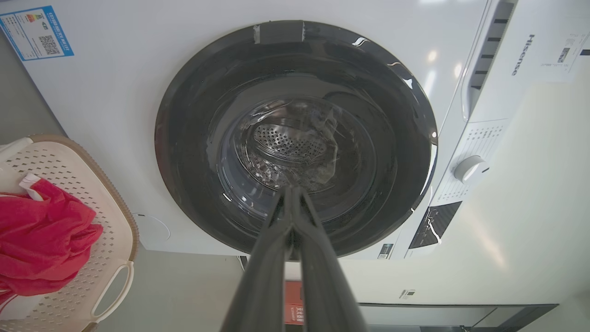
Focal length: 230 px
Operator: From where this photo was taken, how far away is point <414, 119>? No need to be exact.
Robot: Somewhere near 33 cm.
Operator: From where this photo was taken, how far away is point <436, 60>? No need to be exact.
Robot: Somewhere near 30 cm.
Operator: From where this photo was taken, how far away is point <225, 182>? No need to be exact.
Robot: Somewhere near 46 cm.
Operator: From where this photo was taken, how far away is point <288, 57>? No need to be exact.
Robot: Somewhere near 30 cm.
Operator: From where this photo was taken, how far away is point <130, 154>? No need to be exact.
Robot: Somewhere near 44 cm.
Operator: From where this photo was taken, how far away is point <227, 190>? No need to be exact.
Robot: Somewhere near 47 cm.
